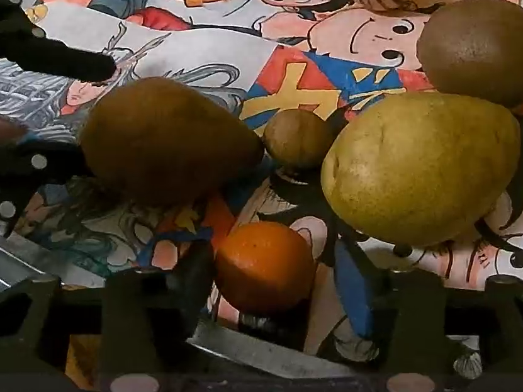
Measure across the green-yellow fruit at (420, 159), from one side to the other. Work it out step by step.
Real size ≈ 5.1 cm
Opposite edges: (408, 244), (430, 92)
Apparent size = √((430 - 408)² + (244 - 92)²) = 154 px
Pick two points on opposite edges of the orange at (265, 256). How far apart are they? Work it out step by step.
Real size ≈ 3.2 cm
Opposite edges: (265, 221), (265, 314)
Apparent size = 314 - 221 = 93 px
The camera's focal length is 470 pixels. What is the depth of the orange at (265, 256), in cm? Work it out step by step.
Distance = focal length × real size / apparent size = 470 × 3.2 / 93 = 16.2 cm
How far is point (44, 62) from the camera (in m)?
0.224
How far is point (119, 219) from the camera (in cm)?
20.0
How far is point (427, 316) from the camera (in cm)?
7.6
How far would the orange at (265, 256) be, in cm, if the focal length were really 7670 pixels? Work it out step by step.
Distance = focal length × real size / apparent size = 7670 × 3.2 / 93 = 263.9 cm
